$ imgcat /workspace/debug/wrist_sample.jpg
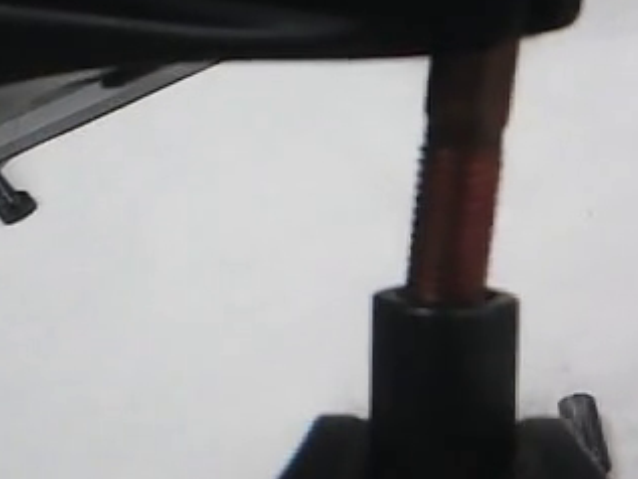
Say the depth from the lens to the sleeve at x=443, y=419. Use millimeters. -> 109
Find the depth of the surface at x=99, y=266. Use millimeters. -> 588
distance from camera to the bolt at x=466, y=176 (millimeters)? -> 106
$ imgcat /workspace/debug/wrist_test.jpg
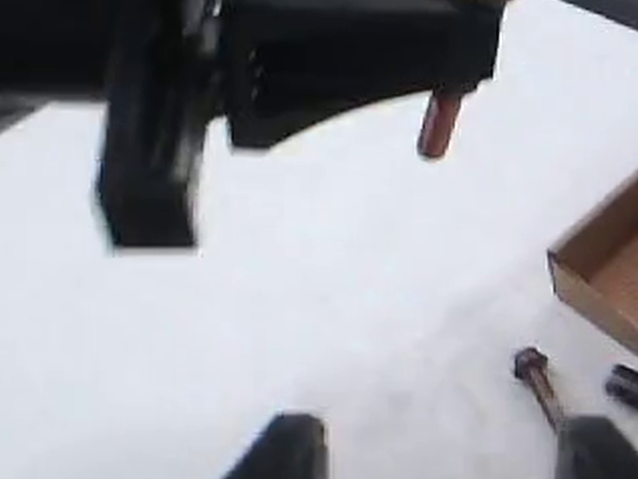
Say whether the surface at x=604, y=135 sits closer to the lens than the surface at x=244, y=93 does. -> No
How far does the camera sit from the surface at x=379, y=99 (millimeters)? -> 259
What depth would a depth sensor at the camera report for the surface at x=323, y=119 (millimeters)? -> 258
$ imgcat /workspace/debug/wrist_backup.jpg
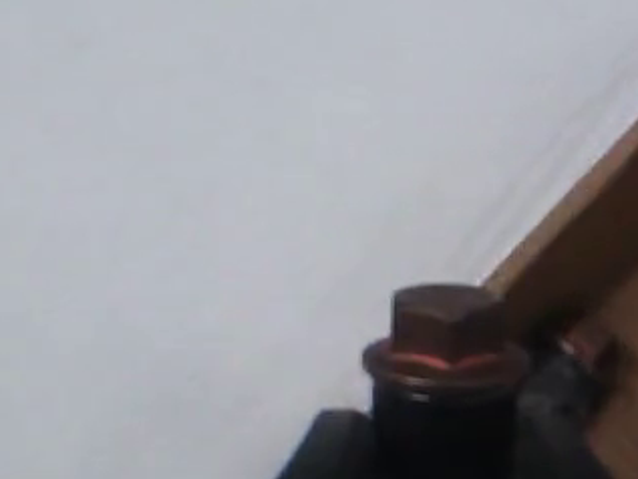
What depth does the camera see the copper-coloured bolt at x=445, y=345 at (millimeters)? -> 107
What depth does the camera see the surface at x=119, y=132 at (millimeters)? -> 283
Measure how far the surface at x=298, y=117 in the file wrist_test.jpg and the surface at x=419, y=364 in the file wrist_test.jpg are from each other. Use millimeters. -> 307
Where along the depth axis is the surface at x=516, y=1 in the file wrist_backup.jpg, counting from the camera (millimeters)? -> 256
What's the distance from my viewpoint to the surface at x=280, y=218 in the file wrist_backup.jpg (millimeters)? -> 254
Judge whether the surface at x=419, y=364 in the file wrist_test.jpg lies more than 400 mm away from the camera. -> Yes
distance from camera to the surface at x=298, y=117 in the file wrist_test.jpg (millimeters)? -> 255
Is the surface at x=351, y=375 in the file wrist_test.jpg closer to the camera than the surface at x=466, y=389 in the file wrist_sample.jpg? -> No
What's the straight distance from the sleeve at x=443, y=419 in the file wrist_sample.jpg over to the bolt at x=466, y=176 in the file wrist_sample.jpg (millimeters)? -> 27
